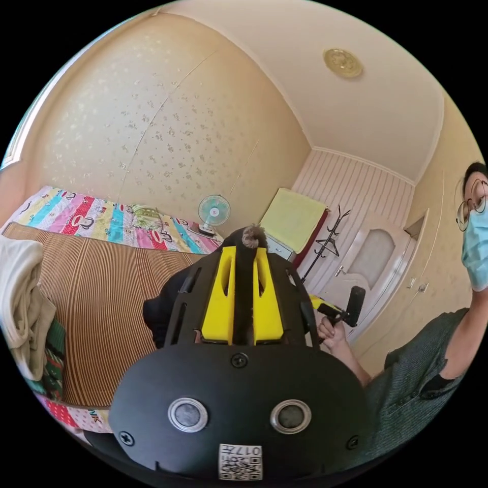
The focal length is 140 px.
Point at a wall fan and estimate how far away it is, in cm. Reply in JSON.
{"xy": [214, 211], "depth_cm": 174.3}
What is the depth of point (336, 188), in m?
2.27
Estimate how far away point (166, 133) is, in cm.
113.8
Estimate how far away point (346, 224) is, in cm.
217.2
